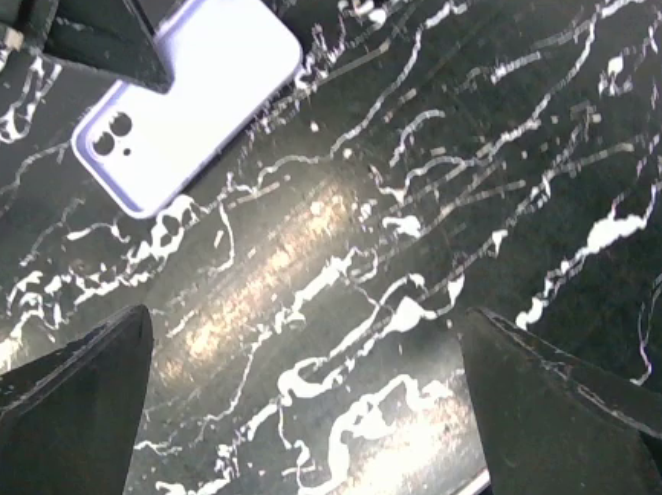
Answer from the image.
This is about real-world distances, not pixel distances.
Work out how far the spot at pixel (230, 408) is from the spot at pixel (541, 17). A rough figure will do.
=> 28 centimeters
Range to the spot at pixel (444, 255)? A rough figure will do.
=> 32 centimeters
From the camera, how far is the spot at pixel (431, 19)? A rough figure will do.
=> 34 centimeters
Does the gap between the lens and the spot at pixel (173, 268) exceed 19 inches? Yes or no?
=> No
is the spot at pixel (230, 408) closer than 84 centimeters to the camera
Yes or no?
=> Yes
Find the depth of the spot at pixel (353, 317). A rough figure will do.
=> 33 centimeters
